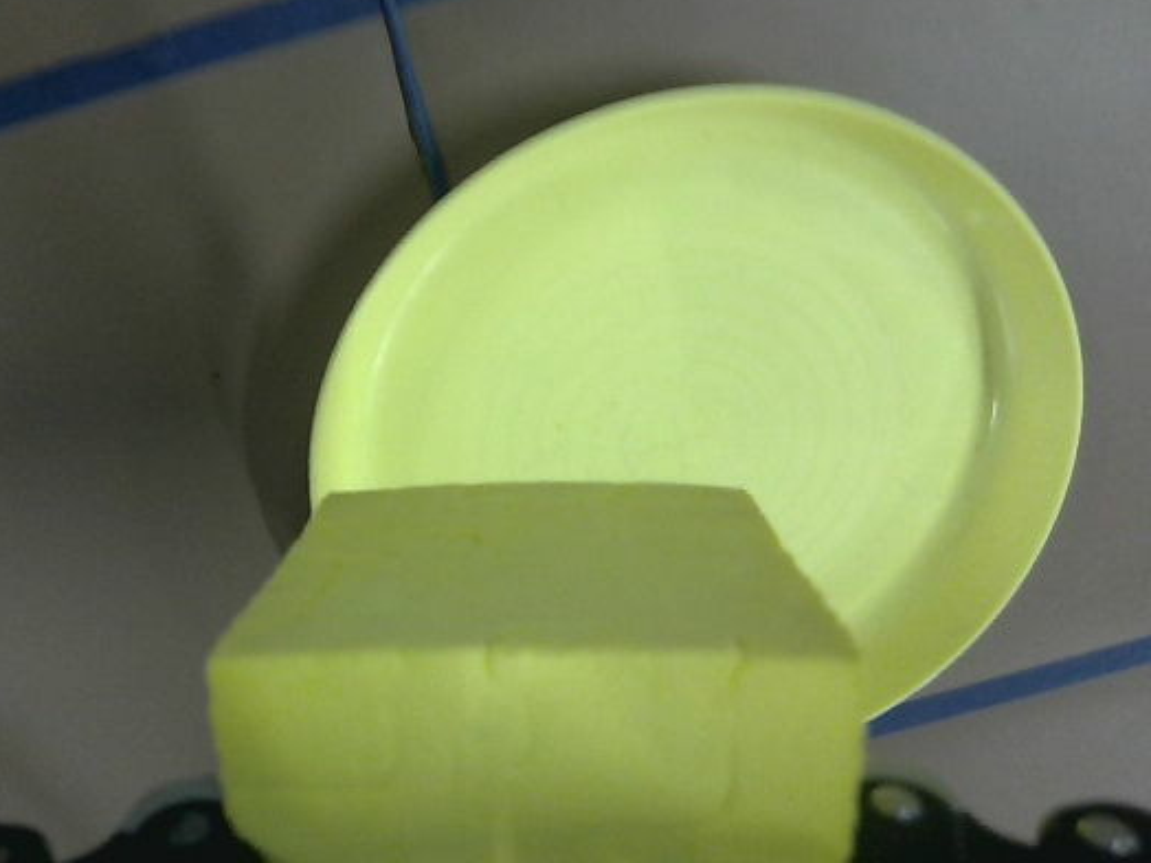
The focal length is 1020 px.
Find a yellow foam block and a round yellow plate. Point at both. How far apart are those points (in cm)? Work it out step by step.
Yellow foam block: pixel (539, 688), depth ~ 10.6 cm
Round yellow plate: pixel (734, 361), depth ~ 26.7 cm
Offset across the image ~ 7.1 cm
Depth offset = 26.7 - 10.6 = 16.1 cm
Straight-line distance = sqrt(offset across the image**2 + depth offset**2) = sqrt(7.1**2 + 16.1**2) = 17.6 cm
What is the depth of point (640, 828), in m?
0.108
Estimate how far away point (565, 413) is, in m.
0.269
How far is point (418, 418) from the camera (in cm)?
26.7
